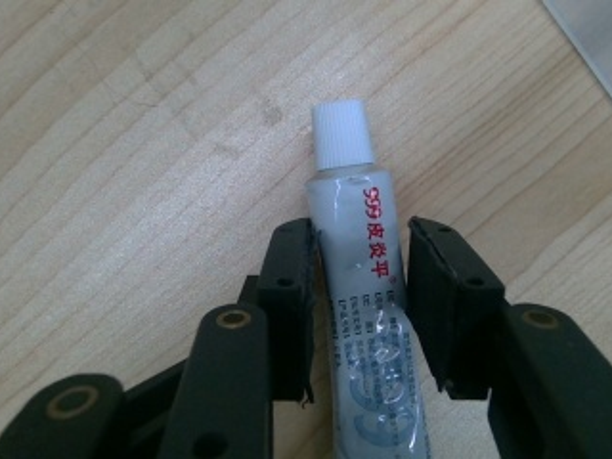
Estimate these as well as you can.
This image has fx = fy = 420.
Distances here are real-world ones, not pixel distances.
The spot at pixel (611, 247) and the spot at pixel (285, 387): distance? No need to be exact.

It's about 11 cm.

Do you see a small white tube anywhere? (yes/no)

yes

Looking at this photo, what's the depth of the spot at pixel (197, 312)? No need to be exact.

Approximately 12 cm.

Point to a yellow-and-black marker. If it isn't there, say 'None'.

None

